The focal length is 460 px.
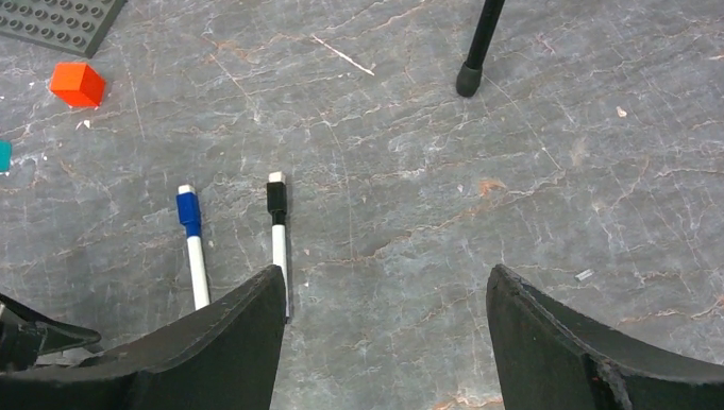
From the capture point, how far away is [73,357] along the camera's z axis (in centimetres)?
32.9

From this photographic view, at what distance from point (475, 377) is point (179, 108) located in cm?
31.2

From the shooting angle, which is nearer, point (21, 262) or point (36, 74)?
point (21, 262)

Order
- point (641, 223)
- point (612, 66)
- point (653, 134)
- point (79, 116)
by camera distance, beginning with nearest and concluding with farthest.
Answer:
1. point (641, 223)
2. point (653, 134)
3. point (612, 66)
4. point (79, 116)

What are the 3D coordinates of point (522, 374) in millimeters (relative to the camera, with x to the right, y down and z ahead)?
(37, 39, 103)

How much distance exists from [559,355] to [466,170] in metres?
0.27

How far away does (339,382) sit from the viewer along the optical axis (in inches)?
11.96

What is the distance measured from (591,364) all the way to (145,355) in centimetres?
7.4

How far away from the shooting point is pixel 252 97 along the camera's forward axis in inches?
15.26

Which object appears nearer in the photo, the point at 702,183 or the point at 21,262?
the point at 702,183

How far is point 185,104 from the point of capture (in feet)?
1.28

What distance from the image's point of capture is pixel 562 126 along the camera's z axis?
350 mm

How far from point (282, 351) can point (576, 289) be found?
0.21 m

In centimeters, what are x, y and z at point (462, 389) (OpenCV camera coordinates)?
(6.7, 12.2, 29.4)

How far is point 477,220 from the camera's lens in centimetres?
33.2

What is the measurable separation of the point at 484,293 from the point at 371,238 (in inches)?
3.51

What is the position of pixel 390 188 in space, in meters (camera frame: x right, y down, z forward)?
(0.022, -0.012, 0.347)

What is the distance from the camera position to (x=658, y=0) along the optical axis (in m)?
0.38

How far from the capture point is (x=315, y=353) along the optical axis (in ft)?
1.02

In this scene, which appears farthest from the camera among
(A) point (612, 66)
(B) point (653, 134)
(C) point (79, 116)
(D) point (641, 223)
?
(C) point (79, 116)

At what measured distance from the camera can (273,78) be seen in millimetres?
392

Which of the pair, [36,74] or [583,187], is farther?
[36,74]

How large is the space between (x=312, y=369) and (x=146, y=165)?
0.21 metres
